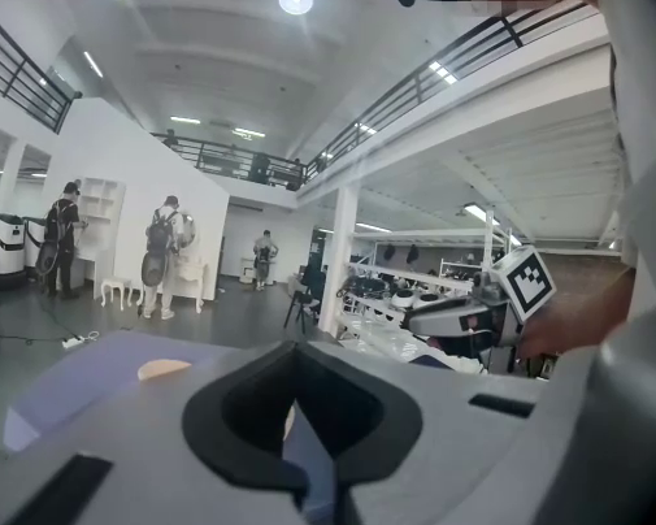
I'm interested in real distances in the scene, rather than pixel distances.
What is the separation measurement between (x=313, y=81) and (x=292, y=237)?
15.087ft

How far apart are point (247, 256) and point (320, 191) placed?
3006mm

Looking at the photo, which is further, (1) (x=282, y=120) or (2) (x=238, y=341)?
(1) (x=282, y=120)

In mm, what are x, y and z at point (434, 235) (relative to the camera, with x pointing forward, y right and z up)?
(1789, 1018, 239)

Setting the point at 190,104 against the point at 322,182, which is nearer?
the point at 322,182

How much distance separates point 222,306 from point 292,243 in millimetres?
3144

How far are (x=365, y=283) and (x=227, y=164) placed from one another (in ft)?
15.072

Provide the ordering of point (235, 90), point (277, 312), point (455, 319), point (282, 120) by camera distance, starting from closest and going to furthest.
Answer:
point (455, 319), point (277, 312), point (235, 90), point (282, 120)

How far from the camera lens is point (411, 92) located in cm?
232.1

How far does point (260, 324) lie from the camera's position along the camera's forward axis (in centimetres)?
285.5

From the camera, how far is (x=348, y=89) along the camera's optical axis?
386.2cm

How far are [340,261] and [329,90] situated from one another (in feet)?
15.846

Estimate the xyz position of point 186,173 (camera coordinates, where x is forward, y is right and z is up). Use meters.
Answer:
(2.609, -2.394, 1.528)

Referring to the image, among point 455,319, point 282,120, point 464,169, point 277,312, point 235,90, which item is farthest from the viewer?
point 282,120

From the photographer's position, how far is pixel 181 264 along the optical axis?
248.7 centimetres

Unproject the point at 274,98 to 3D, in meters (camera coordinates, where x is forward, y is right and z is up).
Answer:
(4.709, -1.470, 5.082)

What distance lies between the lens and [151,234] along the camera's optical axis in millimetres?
1796

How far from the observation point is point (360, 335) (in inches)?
104.82

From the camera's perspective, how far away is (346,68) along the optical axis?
136.11 inches

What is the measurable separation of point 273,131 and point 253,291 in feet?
19.863

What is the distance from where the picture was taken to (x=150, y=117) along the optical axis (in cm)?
415.5

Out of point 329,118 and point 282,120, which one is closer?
point 329,118

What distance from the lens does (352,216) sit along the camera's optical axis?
9.995 ft
